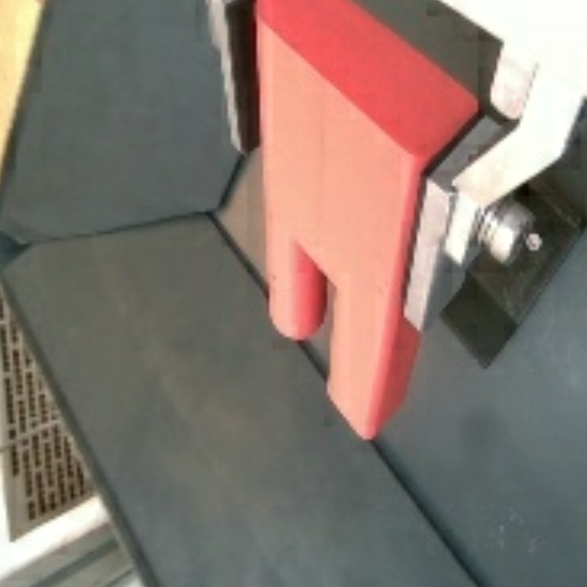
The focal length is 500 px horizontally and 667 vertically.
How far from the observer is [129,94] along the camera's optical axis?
50.3 centimetres

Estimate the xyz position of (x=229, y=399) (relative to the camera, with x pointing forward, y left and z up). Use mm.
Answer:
(480, 61, -76)

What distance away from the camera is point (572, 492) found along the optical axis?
373mm

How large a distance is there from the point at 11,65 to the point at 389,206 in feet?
10.248

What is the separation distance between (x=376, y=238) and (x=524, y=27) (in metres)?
0.058

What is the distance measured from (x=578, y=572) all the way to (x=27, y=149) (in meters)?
0.581

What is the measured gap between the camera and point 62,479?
89.9cm

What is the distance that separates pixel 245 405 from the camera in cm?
47.7

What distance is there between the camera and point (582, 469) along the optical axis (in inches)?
14.50

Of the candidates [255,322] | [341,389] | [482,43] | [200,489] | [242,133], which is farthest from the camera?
[255,322]

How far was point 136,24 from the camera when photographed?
477 mm

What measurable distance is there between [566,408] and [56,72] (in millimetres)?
508

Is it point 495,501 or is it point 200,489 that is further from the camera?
point 200,489

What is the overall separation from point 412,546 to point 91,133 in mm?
430

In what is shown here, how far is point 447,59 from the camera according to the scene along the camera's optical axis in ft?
1.340

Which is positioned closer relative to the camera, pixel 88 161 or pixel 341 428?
pixel 341 428

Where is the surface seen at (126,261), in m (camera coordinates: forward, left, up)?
(0.545, 0.178, 0.026)

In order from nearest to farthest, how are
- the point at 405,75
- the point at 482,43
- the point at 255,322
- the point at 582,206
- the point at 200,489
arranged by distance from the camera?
the point at 405,75
the point at 582,206
the point at 482,43
the point at 200,489
the point at 255,322

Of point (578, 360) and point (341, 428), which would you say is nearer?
point (578, 360)

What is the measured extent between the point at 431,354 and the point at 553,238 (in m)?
0.121

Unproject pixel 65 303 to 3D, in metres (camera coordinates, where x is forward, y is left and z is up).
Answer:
(0.529, 0.236, -0.008)

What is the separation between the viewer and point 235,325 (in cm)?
50.9

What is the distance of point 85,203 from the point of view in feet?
1.792
